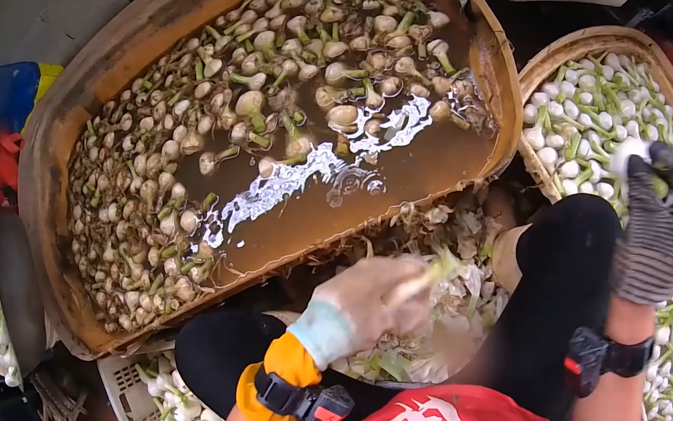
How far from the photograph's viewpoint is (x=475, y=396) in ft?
1.08

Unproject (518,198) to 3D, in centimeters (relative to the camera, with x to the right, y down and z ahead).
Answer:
(46.1, -4.3, 75.0)

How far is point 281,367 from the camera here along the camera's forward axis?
27.5 cm

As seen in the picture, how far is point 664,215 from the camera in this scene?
0.478 feet

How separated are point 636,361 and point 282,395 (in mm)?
325

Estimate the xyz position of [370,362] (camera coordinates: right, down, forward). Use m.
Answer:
(0.070, 0.330, 0.657)

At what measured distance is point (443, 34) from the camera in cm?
60.2

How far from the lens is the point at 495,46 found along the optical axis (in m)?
0.48

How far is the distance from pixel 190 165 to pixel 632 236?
750 millimetres

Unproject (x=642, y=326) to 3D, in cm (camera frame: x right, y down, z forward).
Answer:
(24.8, 8.4, 16.6)

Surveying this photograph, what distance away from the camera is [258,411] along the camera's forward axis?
262mm

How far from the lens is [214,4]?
2.209ft

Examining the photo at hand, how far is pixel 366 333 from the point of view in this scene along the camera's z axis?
0.965 ft

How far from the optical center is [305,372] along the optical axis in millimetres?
274
